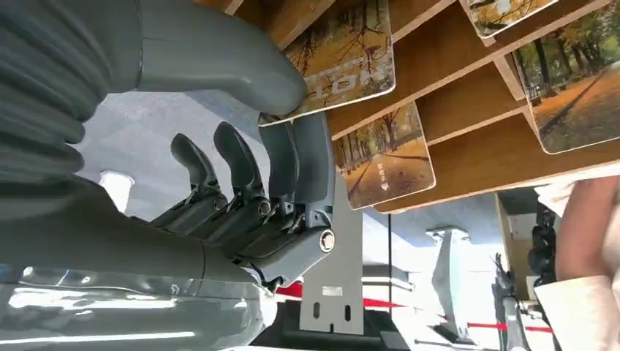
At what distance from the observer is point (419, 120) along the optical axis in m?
0.151

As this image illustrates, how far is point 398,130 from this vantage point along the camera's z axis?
0.159 m

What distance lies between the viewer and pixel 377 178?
0.556 feet

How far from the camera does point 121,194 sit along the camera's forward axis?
2.711 m

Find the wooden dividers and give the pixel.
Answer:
(468, 96)

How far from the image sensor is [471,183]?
0.157 metres

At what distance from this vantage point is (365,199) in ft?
0.572

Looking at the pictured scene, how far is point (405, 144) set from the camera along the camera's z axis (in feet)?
0.514
